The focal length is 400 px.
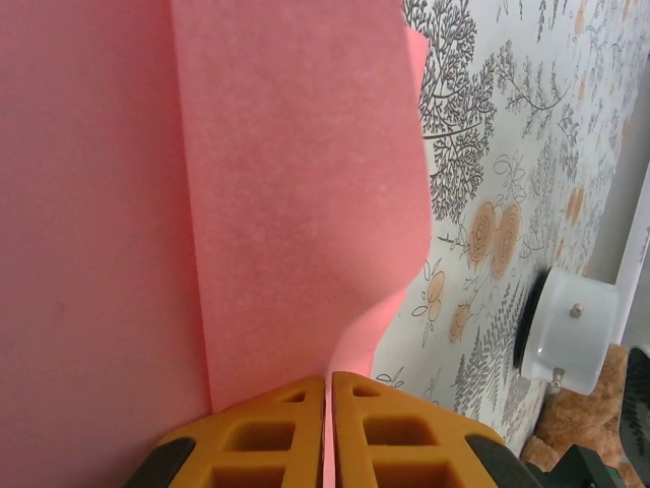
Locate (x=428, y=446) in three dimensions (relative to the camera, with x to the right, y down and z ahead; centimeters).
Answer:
(1.6, 3.1, 6.1)

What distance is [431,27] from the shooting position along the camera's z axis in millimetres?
103

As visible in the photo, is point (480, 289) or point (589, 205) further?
point (589, 205)

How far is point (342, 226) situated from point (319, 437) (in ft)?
0.13

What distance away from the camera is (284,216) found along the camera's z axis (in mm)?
73

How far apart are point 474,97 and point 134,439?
0.440 ft

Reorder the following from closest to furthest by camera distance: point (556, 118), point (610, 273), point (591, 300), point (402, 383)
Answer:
point (402, 383) < point (556, 118) < point (591, 300) < point (610, 273)

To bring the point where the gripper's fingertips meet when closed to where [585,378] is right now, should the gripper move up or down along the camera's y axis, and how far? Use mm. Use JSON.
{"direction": "down", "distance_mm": 53}

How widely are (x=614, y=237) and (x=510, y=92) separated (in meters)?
0.57

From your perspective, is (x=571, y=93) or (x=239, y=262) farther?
(x=571, y=93)

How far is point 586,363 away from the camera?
0.828 feet

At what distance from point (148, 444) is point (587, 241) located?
0.55 meters

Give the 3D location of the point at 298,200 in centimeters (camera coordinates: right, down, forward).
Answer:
(-0.4, -0.8, 7.3)

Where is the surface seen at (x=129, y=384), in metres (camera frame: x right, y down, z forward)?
(-0.029, 0.021, 0.060)

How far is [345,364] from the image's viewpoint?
98 millimetres

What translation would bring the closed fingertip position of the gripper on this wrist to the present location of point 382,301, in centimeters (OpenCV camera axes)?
(1.3, -2.1, 0.6)

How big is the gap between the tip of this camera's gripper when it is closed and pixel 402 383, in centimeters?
5.7

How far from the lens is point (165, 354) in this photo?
0.06m

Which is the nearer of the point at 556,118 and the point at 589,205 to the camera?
the point at 556,118

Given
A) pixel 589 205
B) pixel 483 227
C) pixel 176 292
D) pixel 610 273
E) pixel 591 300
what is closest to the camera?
pixel 176 292

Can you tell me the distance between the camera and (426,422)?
0.224 ft

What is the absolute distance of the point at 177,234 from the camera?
6.1 cm

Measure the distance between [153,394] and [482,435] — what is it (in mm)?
53

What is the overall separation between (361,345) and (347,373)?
0.01 metres

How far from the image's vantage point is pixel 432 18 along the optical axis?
0.10 m

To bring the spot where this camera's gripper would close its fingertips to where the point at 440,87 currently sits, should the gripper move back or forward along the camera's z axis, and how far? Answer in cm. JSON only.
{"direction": "forward", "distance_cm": 2.0}

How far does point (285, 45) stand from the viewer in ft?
0.20
